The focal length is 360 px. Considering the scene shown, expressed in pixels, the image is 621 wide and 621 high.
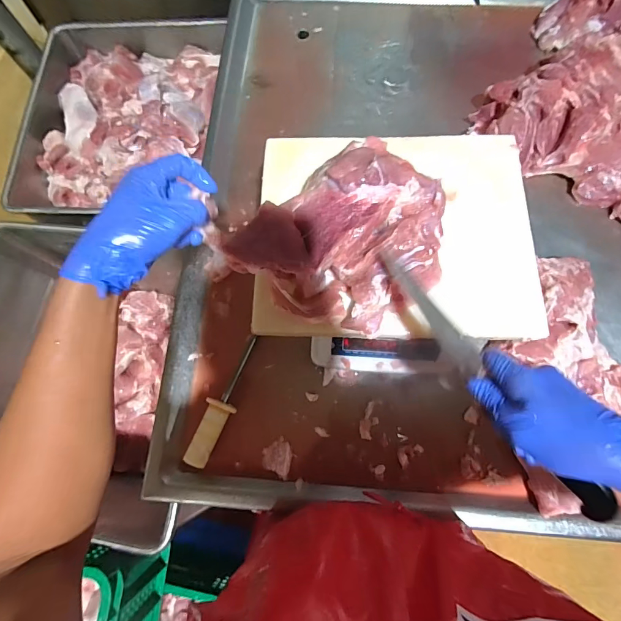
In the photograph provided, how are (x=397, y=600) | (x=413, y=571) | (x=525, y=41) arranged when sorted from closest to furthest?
1. (x=397, y=600)
2. (x=413, y=571)
3. (x=525, y=41)

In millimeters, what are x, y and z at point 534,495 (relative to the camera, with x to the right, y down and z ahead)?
(347, 285, 558)

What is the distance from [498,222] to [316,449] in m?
0.44

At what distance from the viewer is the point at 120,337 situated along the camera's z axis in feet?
4.00

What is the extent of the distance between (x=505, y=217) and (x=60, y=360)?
1.785ft

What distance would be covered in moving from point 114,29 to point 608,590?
8.408 ft

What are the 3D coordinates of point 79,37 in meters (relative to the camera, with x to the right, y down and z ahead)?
(-0.719, -0.851, 1.125)

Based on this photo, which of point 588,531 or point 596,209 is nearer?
point 588,531

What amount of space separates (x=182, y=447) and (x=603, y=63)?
105.3 centimetres

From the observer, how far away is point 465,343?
641 mm

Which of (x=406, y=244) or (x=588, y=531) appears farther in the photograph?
(x=588, y=531)

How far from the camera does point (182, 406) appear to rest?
23.99 inches

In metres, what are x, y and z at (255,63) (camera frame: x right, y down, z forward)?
(-0.125, -0.559, 0.816)

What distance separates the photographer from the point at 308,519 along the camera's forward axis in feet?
1.39

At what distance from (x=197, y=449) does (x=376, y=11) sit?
3.366 ft

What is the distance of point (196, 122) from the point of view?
986 mm

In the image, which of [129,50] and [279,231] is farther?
[129,50]

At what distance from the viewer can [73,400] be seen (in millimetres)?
279

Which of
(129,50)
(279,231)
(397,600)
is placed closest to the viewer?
(397,600)

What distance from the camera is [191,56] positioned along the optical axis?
109.1 centimetres

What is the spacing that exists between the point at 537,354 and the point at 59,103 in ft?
4.49

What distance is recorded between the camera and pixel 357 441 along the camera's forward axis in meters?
0.59

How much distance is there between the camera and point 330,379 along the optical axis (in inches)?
24.55
